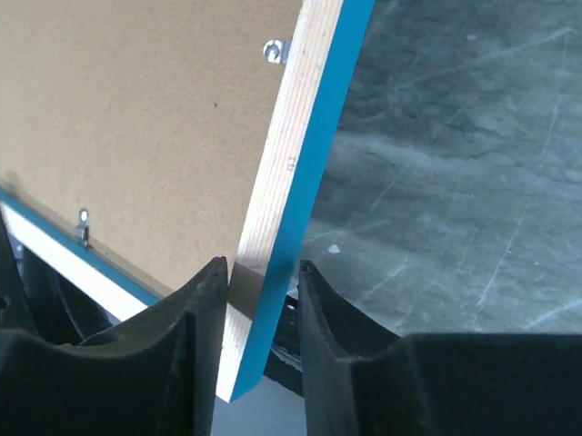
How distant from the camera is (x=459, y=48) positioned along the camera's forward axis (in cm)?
23.5

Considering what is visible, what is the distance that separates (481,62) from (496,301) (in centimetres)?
16.8

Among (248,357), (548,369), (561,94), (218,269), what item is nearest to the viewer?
(548,369)

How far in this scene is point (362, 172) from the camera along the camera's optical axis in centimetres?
29.5

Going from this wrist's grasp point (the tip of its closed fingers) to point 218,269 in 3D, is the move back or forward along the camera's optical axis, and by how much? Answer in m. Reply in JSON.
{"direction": "back", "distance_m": 0.021}

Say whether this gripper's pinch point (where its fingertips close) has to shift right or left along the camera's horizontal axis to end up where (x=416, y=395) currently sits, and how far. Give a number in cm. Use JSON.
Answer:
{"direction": "right", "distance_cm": 2.1}

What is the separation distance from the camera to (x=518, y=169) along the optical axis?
24.9cm

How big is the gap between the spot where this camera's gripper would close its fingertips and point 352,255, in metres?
0.192

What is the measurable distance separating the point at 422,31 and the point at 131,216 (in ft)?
0.653

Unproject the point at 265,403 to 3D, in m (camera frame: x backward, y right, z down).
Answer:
(-0.472, -0.032, 0.223)

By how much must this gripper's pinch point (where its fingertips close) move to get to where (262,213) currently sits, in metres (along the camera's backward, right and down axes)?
(0.013, 0.001, -0.019)

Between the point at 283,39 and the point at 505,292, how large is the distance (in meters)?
0.246

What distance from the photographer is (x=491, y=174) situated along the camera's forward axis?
10.12 inches

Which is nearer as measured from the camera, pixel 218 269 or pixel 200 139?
pixel 218 269

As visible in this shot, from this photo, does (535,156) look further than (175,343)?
Yes

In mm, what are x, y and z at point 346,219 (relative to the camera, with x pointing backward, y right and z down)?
(-319, 44, 1)

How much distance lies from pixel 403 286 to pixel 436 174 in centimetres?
9.9

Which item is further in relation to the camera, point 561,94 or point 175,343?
point 561,94

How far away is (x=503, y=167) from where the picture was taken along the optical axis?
0.252 metres

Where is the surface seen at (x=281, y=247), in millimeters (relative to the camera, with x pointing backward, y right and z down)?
(-138, -4, 10)

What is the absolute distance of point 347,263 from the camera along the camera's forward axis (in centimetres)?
33.6

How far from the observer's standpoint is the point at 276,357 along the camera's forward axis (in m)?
0.424

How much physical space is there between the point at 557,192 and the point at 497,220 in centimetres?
3.8

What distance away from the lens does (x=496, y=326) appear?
0.301 m

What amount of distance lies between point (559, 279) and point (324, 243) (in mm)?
168

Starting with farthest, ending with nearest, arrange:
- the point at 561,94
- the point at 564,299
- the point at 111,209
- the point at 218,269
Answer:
the point at 564,299, the point at 561,94, the point at 111,209, the point at 218,269

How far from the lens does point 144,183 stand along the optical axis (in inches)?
7.01
